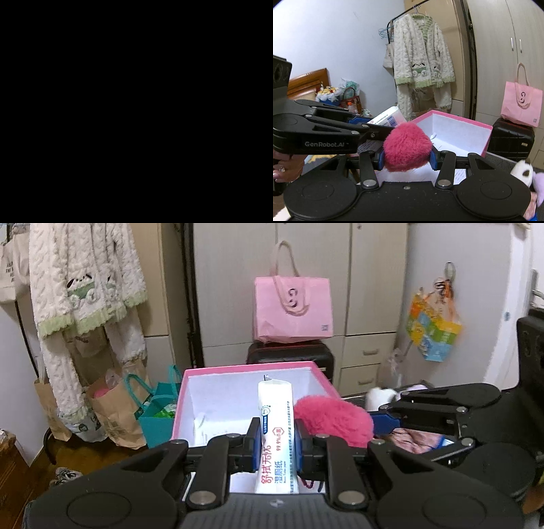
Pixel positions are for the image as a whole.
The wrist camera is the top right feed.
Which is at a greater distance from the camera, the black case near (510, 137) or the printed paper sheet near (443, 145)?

the black case

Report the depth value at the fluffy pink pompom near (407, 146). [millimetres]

118 mm

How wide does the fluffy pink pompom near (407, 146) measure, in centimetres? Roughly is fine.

5 cm

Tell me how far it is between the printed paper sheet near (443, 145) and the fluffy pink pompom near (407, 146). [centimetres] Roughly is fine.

32 cm

